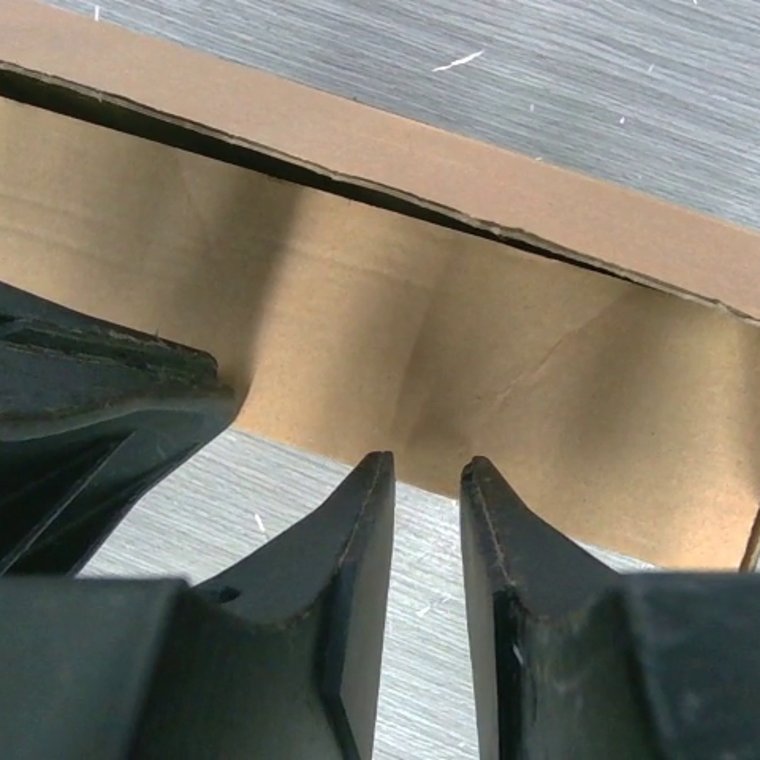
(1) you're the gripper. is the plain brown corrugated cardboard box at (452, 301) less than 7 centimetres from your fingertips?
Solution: yes
